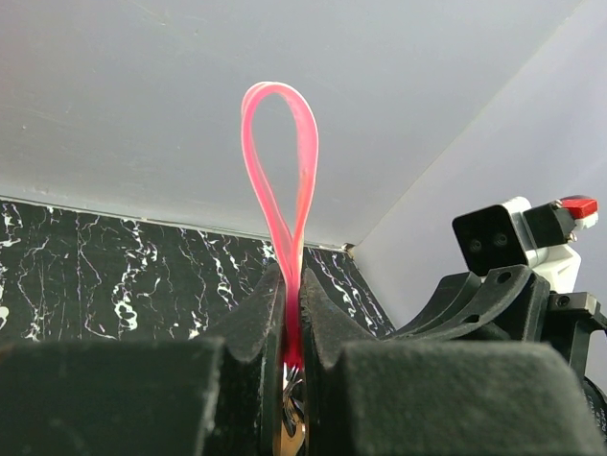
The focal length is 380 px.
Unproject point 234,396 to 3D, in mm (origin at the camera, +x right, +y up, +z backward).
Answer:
(-8, -19, -43)

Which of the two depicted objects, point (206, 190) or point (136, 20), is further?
point (206, 190)

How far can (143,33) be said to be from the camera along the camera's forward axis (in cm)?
45.1

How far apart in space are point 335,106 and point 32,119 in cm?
44.1

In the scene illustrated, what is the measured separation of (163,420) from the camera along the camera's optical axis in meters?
0.03

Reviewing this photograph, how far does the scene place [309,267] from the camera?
77.1cm

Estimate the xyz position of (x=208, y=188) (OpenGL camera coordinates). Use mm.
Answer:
(-164, 68, -646)

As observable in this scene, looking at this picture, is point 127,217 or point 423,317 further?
point 127,217

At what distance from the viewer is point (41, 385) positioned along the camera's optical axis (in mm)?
31

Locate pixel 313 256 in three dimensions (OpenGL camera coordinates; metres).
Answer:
(0.020, -0.062, -0.812)

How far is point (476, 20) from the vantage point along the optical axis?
2.071ft

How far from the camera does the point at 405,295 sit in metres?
0.84

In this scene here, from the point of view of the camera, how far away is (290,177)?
2.338 ft

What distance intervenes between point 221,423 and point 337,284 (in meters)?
0.76

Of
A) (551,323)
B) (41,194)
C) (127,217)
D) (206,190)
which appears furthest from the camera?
(206,190)

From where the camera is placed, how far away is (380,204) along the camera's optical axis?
89.3 centimetres

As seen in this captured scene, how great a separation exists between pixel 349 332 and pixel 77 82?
51.2 cm

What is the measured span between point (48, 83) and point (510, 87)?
0.78 meters

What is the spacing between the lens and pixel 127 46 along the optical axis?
45.3 cm

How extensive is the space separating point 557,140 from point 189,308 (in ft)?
2.22

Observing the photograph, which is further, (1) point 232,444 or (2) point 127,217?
(2) point 127,217

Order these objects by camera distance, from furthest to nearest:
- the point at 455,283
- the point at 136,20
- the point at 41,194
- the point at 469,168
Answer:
1. the point at 469,168
2. the point at 41,194
3. the point at 136,20
4. the point at 455,283

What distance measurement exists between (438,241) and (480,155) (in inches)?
7.65
